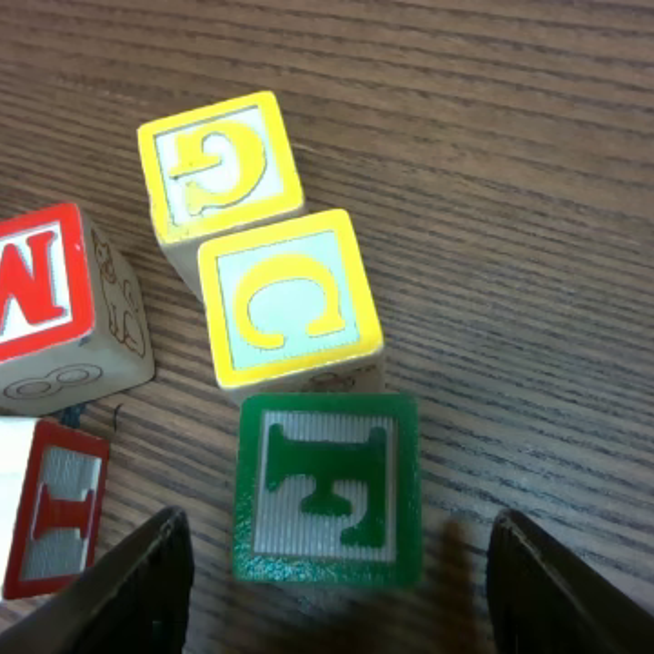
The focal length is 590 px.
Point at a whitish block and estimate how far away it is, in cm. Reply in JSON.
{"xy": [40, 318], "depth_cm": 10.8}
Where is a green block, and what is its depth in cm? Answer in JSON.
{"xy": [327, 460], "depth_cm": 9.5}
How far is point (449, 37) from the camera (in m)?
0.163
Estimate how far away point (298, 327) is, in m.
0.104
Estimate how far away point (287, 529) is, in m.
0.092
